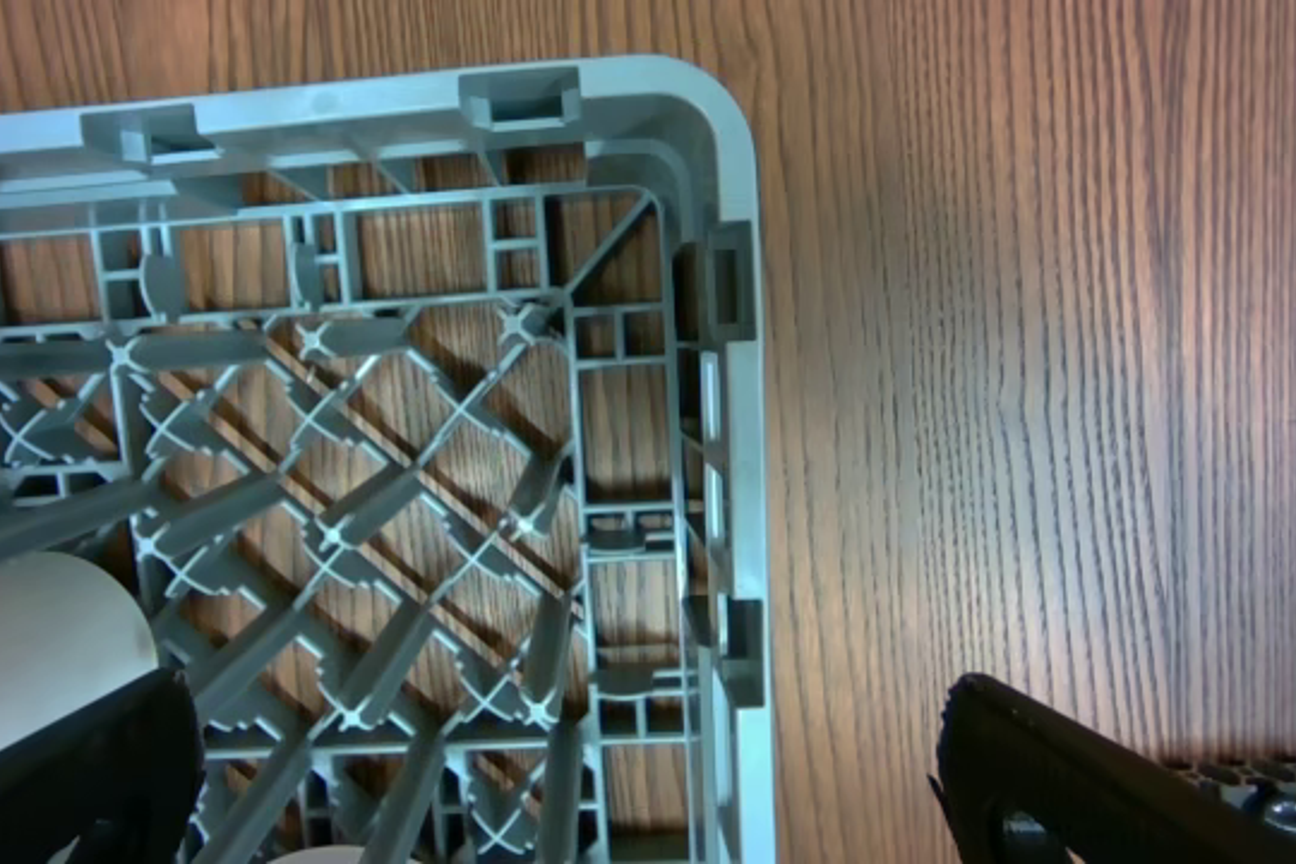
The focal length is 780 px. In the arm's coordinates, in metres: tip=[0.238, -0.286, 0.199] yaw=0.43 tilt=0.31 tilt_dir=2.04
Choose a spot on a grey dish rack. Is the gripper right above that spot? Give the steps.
Grey dish rack: pixel (111, 176)
Spot straight below the gripper: (575, 458)
Error right in the image ~ -0.137 m
Error up in the image ~ 0.092 m
Image right, in the arm's axes = (cos(yaw), sin(yaw)) = (cos(0.43), sin(0.43)) = (0.909, 0.417)
Image up, in the arm's axes = (-sin(yaw), cos(yaw)) = (-0.417, 0.909)
Move = error right * image right + error up * image up = -0.137 * (0.909, 0.417) + 0.092 * (-0.417, 0.909) = (-0.163, 0.026) m
Target = tip + move = (0.238, -0.286) + (-0.163, 0.026) = (0.075, -0.260) m
Length of the move = sqrt((-0.163)**2 + 0.026**2) = 0.165 m
Lined up (within 0.02 m)? 0.165 >= 0.02, so no
